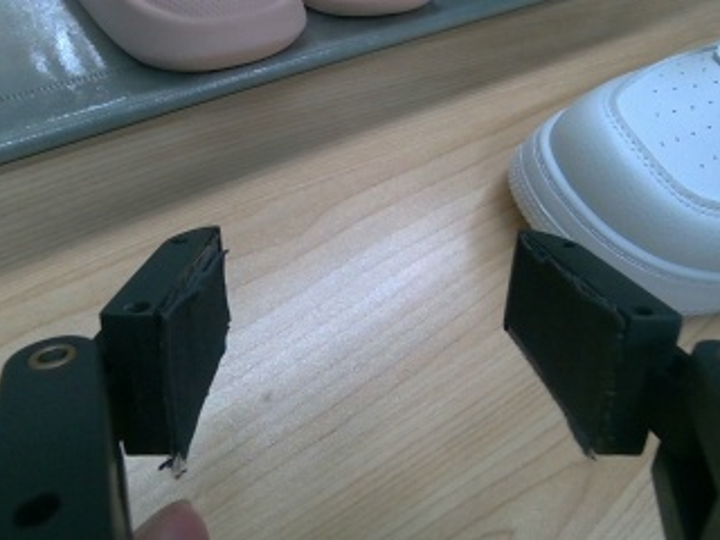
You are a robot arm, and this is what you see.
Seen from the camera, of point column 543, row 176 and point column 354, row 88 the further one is point column 354, row 88.
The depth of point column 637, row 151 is 182 millimetres.
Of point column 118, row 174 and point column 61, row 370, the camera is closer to point column 61, row 370.
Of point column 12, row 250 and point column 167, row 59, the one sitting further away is point column 167, row 59.
